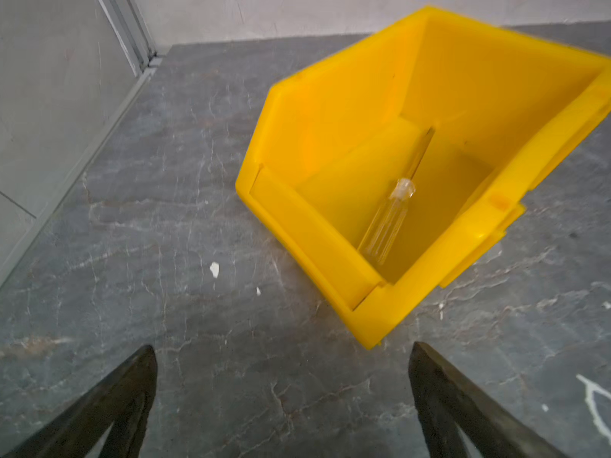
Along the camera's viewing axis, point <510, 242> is 0.178 m out.
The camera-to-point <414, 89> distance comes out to 0.216 m.
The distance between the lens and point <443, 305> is 0.156 m.
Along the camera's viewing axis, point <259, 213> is 0.156 m out.
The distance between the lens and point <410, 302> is 0.104 m.
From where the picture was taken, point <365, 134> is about 0.217 m away.
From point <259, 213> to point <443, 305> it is 0.118 m.
